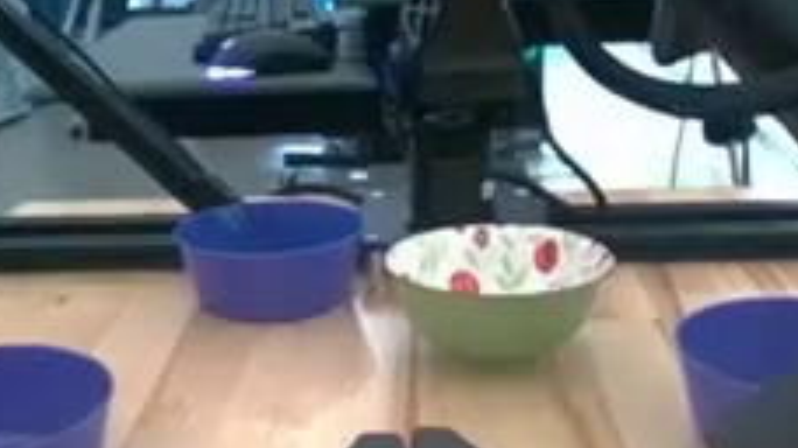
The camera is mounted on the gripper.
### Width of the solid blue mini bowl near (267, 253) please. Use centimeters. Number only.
10.5

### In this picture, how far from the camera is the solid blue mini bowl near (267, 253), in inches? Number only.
28.8

